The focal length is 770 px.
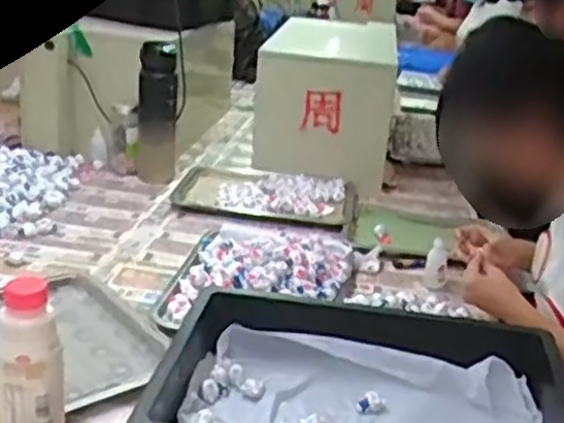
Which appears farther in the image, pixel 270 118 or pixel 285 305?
pixel 270 118

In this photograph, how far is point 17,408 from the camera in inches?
30.15

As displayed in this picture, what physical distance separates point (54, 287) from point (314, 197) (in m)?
0.57

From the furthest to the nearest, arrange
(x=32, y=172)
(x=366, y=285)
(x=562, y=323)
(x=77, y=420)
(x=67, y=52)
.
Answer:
(x=67, y=52)
(x=32, y=172)
(x=366, y=285)
(x=562, y=323)
(x=77, y=420)

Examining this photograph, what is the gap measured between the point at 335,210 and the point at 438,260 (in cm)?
28.2

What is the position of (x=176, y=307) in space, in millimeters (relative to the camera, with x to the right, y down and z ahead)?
(-144, 132, 1065)

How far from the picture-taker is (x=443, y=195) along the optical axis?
1609 mm

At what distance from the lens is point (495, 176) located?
1.24 meters

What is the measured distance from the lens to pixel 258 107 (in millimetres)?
1620

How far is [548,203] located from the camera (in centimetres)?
119.6

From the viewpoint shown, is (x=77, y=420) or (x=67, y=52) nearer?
(x=77, y=420)

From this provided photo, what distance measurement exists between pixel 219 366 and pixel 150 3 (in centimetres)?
98.3

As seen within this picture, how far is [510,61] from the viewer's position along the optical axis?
105.3 centimetres

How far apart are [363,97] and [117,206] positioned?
52.9 centimetres

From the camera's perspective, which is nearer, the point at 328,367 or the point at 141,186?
the point at 328,367

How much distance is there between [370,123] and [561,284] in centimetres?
63.4

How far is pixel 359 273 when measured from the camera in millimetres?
1239

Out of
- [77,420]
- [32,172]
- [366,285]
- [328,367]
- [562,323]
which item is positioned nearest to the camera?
[77,420]

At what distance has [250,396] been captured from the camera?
35.96 inches

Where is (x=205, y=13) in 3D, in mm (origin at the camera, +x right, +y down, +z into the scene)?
(-171, -443, 1739)

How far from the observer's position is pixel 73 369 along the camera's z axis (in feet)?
3.16

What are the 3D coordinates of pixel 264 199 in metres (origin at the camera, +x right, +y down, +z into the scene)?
(-0.034, -0.023, 1.486)

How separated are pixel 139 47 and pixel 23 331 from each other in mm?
875
